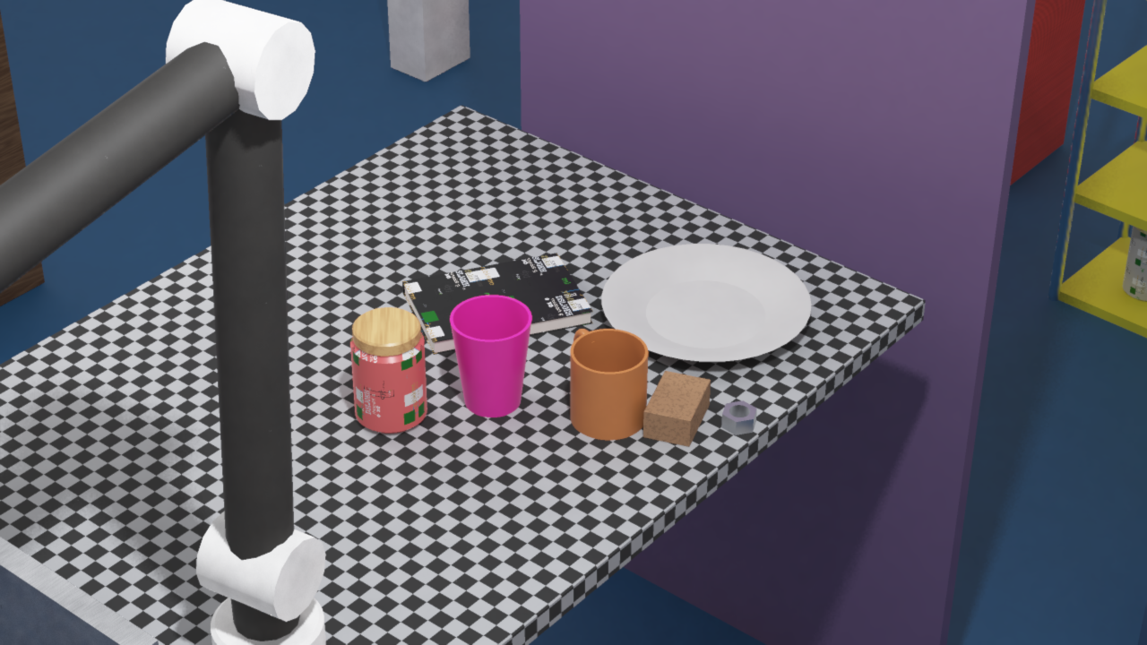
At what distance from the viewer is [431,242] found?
8.106 feet

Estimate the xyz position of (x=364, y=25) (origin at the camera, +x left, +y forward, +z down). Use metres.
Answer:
(0.439, 4.559, -0.624)

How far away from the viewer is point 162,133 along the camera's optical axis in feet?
5.07

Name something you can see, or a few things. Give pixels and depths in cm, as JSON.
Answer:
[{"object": "plate", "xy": [707, 302], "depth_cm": 236.6}, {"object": "box", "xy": [676, 408], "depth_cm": 215.9}]

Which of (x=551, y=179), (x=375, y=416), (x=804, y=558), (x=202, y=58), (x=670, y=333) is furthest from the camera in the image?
(x=804, y=558)

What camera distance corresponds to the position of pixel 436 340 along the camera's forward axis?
2.28m

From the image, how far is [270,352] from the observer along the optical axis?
1732mm

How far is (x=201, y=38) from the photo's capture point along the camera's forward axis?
1.60 meters

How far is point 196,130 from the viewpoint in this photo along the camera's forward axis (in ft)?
5.16

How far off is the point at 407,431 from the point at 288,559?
0.38 meters

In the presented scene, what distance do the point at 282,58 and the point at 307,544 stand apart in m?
0.46

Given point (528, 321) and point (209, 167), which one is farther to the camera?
point (528, 321)

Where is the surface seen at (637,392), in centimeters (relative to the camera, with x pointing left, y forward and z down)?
(-6.4, 215.3, 7.0)

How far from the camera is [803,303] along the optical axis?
7.670ft

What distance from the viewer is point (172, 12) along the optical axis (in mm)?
4604

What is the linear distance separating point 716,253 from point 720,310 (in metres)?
0.09

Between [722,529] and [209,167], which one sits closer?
[209,167]

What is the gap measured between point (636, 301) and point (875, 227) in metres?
0.35
